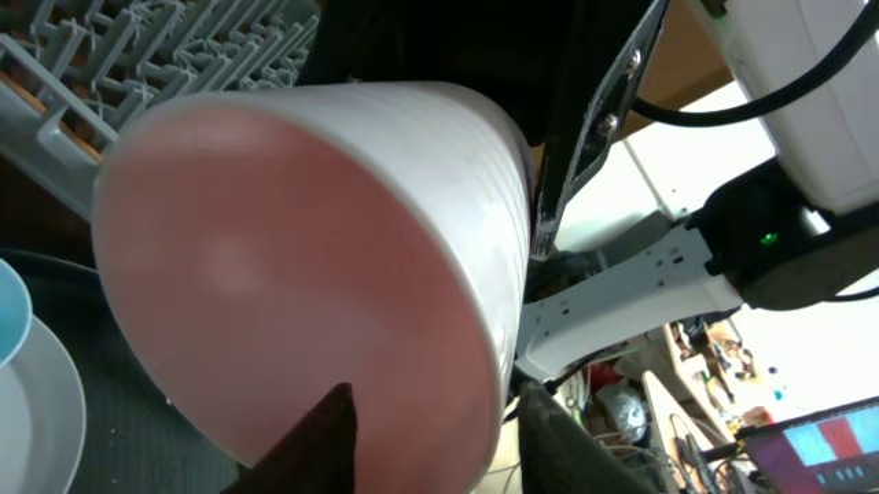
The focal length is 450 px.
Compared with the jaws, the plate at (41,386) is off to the left.
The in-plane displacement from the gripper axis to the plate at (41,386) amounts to 24 cm left and 12 cm down.
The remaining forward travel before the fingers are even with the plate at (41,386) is 13 cm.
